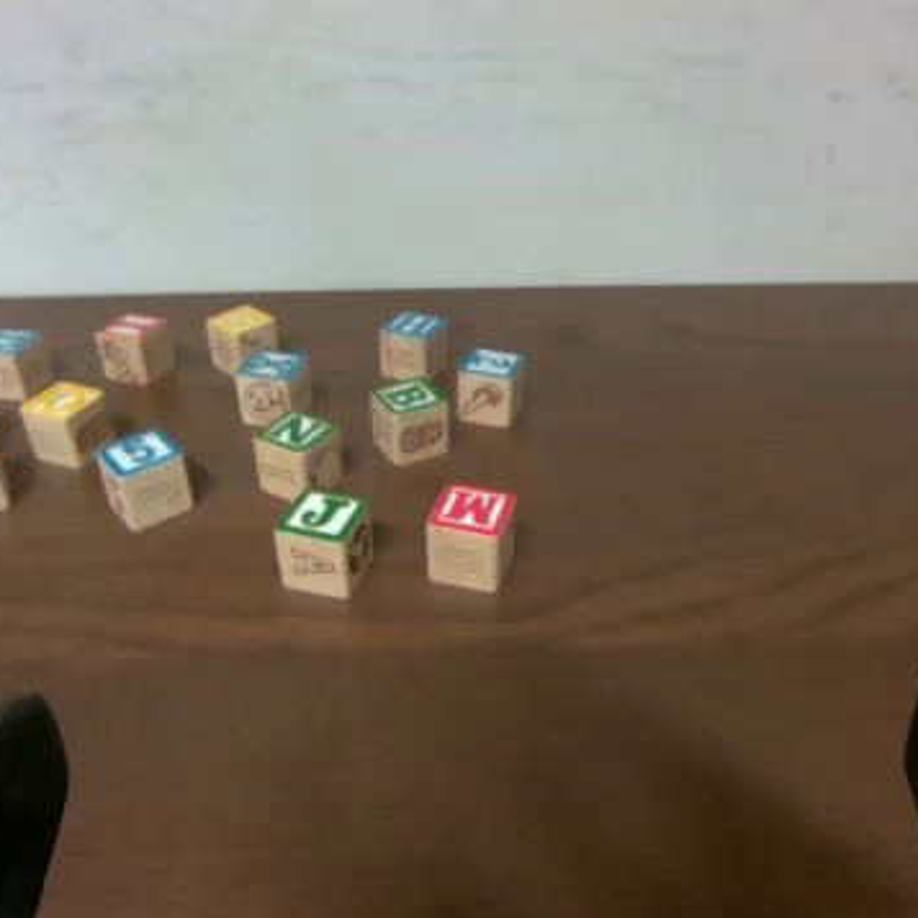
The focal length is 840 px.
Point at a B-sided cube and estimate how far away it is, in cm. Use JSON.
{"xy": [325, 531], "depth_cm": 32.7}
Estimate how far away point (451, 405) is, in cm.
46.7
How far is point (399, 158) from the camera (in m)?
0.565
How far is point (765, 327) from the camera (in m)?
0.557
